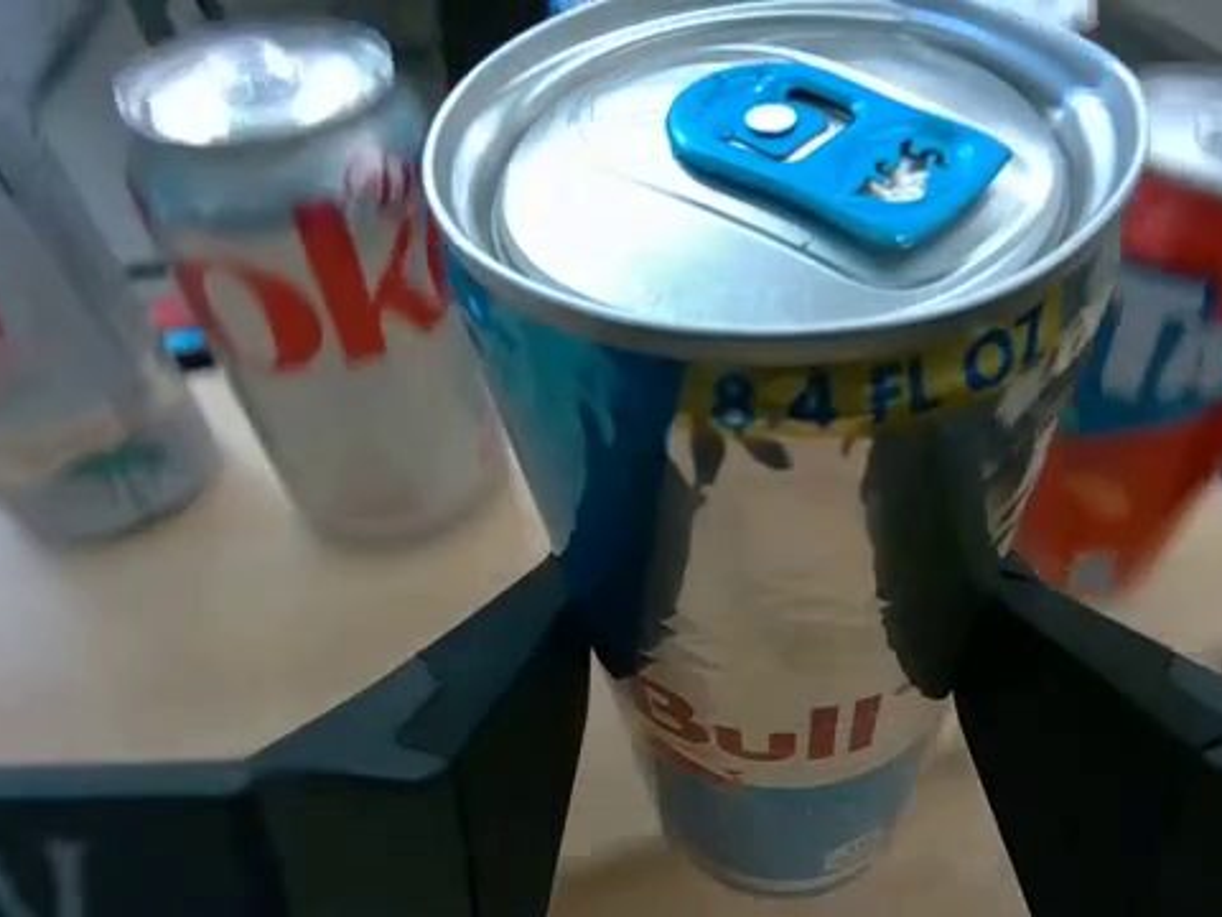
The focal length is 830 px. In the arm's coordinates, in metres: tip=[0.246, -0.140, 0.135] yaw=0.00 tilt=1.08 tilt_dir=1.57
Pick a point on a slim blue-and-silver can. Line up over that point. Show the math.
Slim blue-and-silver can: at (787, 383)
Spot straight below the gripper: (788, 594)
Gap right in the image ~ -0.005 m
Gap up in the image ~ -0.018 m, ignoring height (the point only appears above the landing spot because of the viewpoint)
Image right, in the arm's axes = (cos(yaw), sin(yaw)) = (cos(0.00), sin(0.00)) = (1.000, 0.000)
Image up, in the arm's axes = (-sin(yaw), cos(yaw)) = (0.000, 1.000)
Move = gap right * image right + gap up * image up = -0.005 * (1.000, 0.000) + (-0.018) * (0.000, 1.000) = (-0.005, -0.018) m
Goal = tip + move = (0.246, -0.140) + (-0.005, -0.018) = (0.241, -0.158) m
Distance to move = sqrt((-0.005)**2 + (-0.018)**2) = 0.019 m
Lined up before moving (within 0.02 m)? 0.019 < 0.02, so yes
